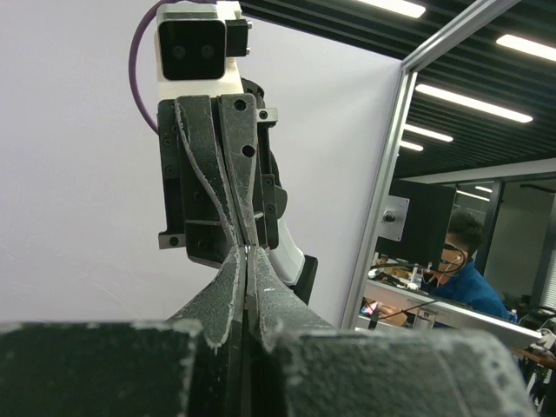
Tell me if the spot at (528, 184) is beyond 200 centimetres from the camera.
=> Yep.
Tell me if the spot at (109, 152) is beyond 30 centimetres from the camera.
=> Yep.
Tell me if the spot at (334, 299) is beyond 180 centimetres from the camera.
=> Nope.
